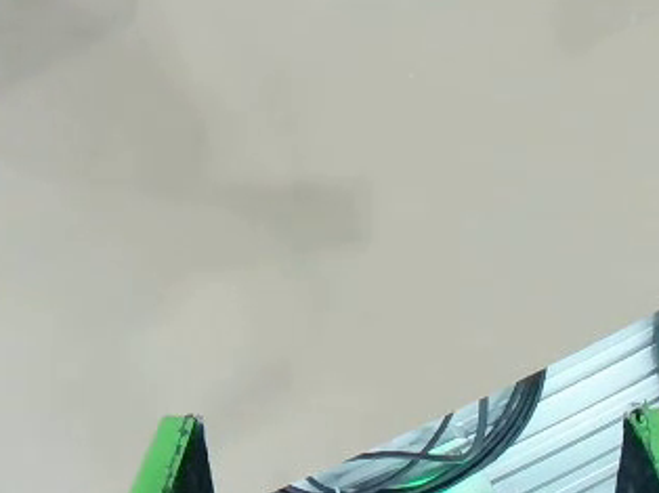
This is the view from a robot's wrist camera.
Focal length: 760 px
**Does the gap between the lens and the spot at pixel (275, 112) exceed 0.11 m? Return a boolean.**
true

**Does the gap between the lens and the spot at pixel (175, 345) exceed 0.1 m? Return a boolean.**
true

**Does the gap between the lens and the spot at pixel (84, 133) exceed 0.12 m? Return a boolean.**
true

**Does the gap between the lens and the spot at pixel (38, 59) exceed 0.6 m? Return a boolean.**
false

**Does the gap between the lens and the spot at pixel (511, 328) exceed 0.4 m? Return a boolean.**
false

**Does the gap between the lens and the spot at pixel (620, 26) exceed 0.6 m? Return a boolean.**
false

